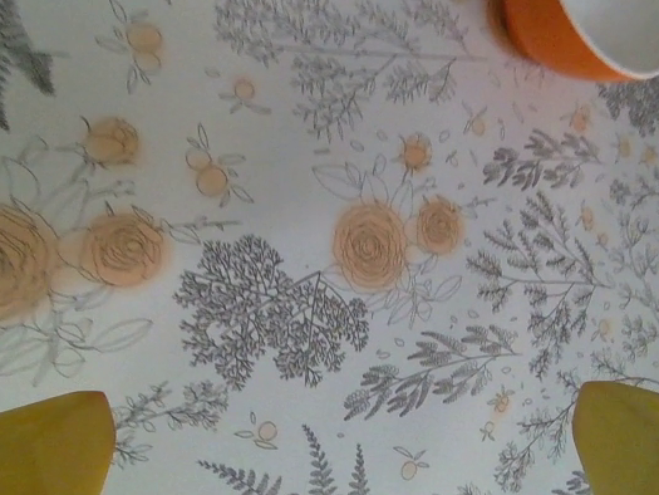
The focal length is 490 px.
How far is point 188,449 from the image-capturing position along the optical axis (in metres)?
0.183

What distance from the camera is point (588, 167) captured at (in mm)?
308

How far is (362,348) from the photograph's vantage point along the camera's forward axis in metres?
0.220

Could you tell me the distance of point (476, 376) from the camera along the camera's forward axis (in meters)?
0.250

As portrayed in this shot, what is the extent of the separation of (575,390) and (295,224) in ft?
0.643

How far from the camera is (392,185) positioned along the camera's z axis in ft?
0.774

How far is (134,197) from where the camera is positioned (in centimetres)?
18.2

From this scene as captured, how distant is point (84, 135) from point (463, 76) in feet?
0.633

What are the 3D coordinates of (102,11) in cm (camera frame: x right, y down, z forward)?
(-8.6, -8.9, 18.1)

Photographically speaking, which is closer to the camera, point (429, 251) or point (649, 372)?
point (429, 251)

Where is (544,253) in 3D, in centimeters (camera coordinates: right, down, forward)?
(12.4, 0.3, 28.1)

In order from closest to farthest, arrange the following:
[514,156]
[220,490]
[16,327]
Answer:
[16,327] → [220,490] → [514,156]

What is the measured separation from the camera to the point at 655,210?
13.32 inches

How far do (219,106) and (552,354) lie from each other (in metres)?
0.223

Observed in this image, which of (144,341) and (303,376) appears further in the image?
(303,376)

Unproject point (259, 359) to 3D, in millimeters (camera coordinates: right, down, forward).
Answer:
(-28, 45, 198)

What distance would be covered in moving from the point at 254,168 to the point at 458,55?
0.139 meters

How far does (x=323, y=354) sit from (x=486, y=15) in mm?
214

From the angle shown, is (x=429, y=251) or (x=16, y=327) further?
(x=429, y=251)

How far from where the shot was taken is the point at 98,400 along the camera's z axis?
0.302ft

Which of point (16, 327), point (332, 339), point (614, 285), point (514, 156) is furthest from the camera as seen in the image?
point (614, 285)

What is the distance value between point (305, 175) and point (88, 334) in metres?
0.106

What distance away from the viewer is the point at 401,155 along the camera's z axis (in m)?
0.240
